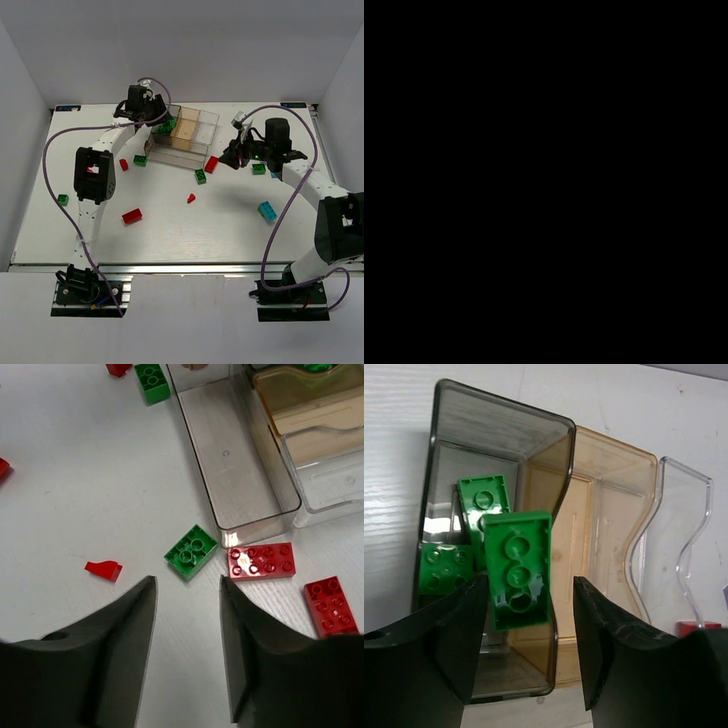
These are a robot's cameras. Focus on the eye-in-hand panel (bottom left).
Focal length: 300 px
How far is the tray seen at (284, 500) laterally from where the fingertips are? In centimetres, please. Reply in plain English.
The arm's lateral step to align the jaws with the tray seen at (284, 500) is 9.2 cm to the right.
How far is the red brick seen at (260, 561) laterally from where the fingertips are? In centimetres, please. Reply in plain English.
The arm's lateral step to align the jaws with the red brick seen at (260, 561) is 6.4 cm to the right.
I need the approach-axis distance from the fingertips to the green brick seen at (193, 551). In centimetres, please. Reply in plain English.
The gripper's remaining advance to be level with the green brick seen at (193, 551) is 10.8 cm.
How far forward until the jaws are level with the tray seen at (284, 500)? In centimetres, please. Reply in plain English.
The axial distance from the jaws to the tray seen at (284, 500) is 15.0 cm.
